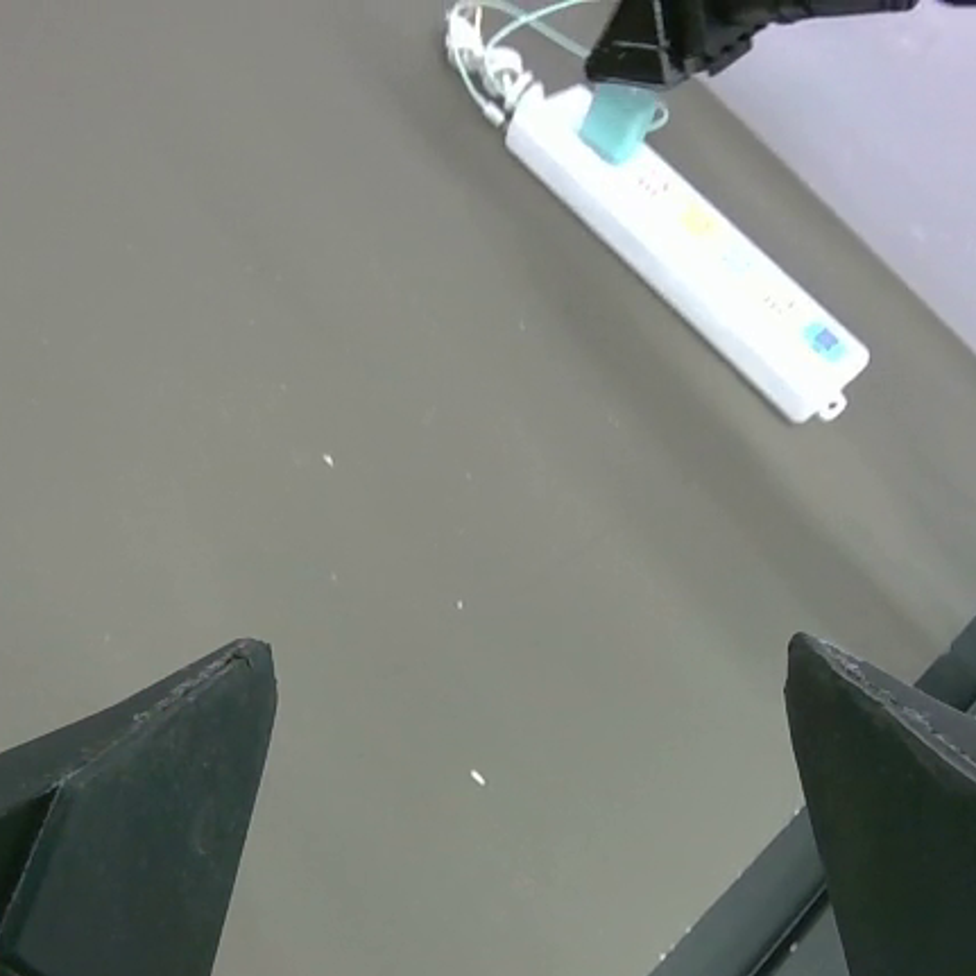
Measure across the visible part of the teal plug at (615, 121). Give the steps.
True size ~ 4.5 cm
Edge pixels: (588, 112), (646, 133)
Apparent size = sqrt((646 - 588)**2 + (133 - 112)**2) = 62 px
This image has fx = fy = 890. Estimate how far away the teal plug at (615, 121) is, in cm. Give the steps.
Depth = focal length * true size / apparent size = 890 * 4.5 / 62 = 64.6 cm
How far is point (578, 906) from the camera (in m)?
0.41
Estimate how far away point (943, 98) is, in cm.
69.8
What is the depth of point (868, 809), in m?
0.11
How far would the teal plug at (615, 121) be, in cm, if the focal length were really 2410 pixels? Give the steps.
Depth = focal length * true size / apparent size = 2410 * 4.5 / 62 = 174.9 cm
